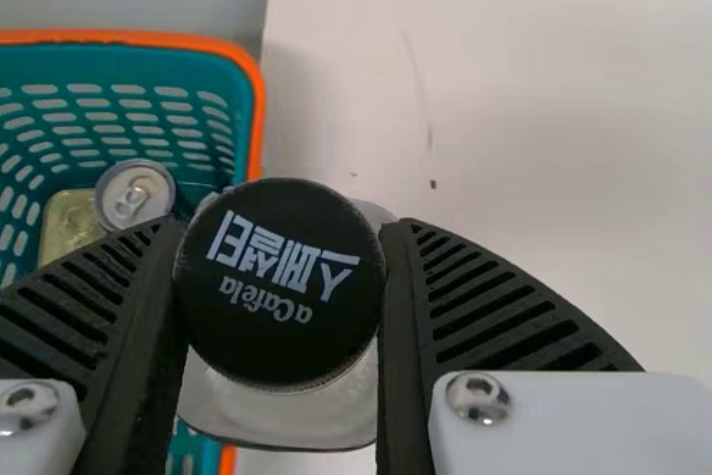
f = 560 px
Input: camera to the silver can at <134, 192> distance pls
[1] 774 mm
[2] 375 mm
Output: 2
